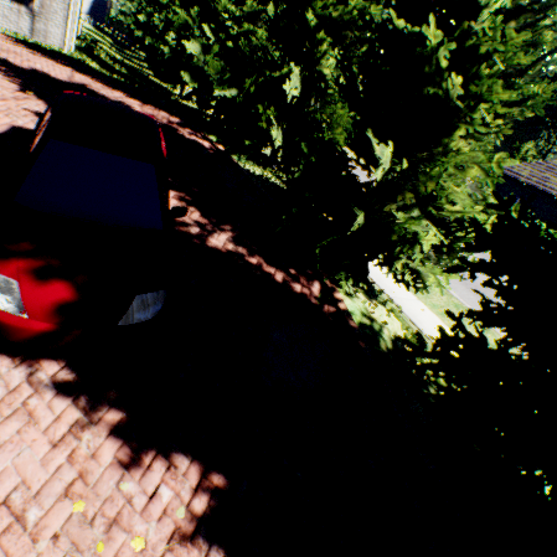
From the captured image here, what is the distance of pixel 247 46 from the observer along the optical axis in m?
15.2

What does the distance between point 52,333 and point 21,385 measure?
0.61 m

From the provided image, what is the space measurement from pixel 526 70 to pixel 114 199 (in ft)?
22.7

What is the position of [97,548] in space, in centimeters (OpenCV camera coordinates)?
(-142, 211, 323)

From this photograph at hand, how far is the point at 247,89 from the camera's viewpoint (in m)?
10.5

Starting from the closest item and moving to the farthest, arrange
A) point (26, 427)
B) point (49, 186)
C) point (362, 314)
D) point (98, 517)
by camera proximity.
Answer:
point (98, 517) < point (26, 427) < point (49, 186) < point (362, 314)

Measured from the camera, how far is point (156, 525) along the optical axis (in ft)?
11.6

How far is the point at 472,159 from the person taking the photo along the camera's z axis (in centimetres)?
714

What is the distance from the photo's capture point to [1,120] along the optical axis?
7.10 meters

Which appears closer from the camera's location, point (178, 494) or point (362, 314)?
point (178, 494)

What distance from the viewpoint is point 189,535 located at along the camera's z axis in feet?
11.8

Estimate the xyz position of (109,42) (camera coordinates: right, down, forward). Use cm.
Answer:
(-1755, -2470, 3962)

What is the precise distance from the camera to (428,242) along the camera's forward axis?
6.43 metres

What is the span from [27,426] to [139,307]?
1.44 metres

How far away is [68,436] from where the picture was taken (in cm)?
374

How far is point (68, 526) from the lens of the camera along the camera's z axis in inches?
128

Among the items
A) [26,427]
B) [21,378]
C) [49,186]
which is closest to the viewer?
[26,427]

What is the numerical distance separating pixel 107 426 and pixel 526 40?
8.06 metres

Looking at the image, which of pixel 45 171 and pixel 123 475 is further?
pixel 45 171

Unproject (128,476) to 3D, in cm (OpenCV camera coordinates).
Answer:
(-137, 179, 371)

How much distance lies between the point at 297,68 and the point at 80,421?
388 inches

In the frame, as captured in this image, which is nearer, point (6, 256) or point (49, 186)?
point (6, 256)

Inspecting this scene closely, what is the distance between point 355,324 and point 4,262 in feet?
16.7
